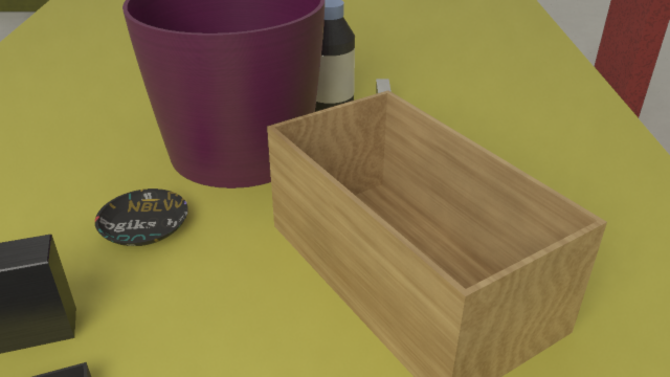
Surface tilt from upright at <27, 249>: 90 deg
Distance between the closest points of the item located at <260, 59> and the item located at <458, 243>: 4.8 centimetres
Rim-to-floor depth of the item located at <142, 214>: 0.9 centimetres
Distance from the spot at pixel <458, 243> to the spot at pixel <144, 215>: 26.6 centimetres
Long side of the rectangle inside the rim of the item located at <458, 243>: 20.9 centimetres
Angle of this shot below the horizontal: 35 deg
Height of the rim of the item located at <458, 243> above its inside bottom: 9.2 centimetres
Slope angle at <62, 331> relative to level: 90 deg
